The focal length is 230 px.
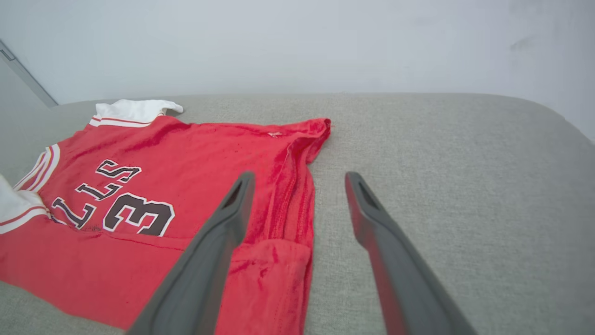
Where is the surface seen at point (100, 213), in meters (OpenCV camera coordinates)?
(-0.213, 0.054, 0.240)

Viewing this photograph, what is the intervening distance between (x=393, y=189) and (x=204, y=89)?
59.6 cm

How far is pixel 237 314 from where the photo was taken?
0.16 metres

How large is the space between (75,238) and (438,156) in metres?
0.39

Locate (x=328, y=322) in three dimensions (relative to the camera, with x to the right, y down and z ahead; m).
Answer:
(0.023, 0.111, 0.157)

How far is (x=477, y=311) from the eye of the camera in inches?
5.97

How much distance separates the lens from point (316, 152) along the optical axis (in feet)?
0.88

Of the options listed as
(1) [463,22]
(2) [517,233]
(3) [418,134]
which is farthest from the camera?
(1) [463,22]

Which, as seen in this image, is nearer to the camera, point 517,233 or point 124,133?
point 517,233

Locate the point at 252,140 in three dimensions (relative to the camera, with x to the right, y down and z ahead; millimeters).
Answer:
(-57, -32, 299)

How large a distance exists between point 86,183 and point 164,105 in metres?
0.17

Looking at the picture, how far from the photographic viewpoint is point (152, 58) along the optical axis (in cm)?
60.7

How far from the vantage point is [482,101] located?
33.9cm

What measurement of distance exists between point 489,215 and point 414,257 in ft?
0.63

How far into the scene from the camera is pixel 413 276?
6.1 cm

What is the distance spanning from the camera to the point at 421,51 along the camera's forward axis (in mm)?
475

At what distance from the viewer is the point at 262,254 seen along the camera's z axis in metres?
0.18

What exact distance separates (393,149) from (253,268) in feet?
0.65

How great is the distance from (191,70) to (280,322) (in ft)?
2.11

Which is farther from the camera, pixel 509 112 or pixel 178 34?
pixel 178 34

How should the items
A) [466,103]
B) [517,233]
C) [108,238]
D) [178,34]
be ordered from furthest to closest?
1. [178,34]
2. [466,103]
3. [108,238]
4. [517,233]

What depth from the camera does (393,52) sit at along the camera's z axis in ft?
1.60

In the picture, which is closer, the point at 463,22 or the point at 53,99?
the point at 463,22
